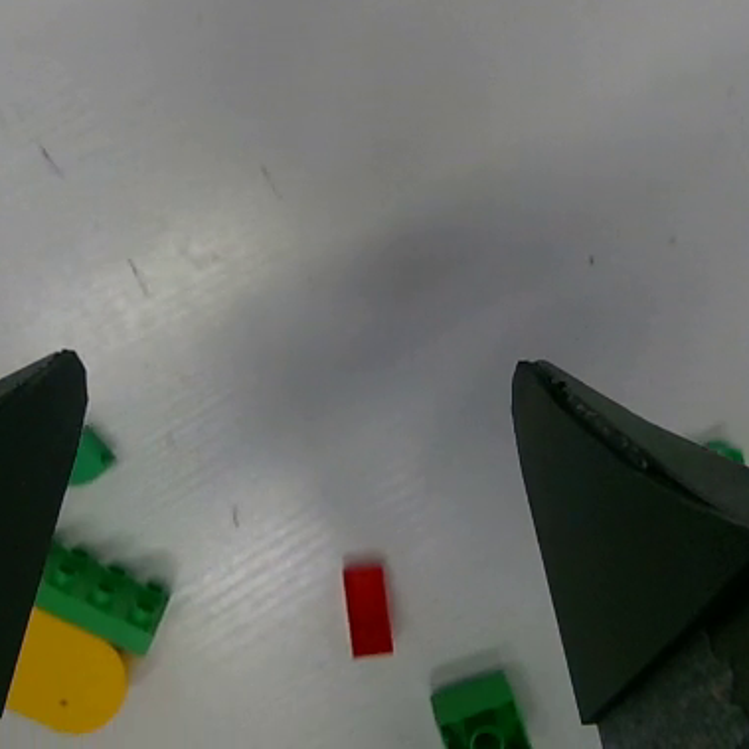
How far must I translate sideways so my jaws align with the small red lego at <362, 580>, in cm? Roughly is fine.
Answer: It's 2 cm right.
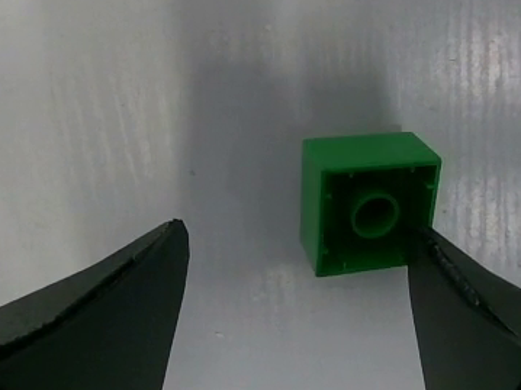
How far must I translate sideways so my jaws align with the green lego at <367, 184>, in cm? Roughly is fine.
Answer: It's 2 cm right.
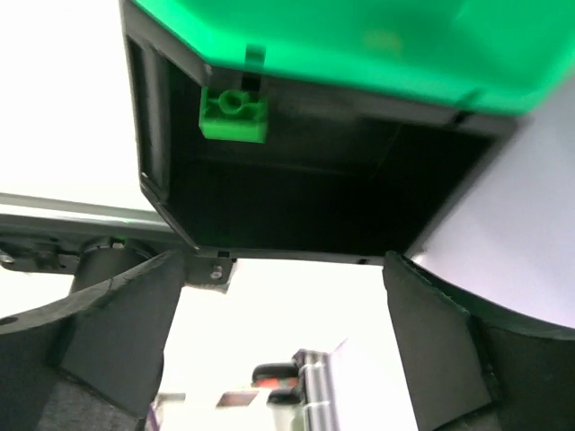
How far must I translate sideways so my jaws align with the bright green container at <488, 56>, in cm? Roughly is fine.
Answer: It's 10 cm right.
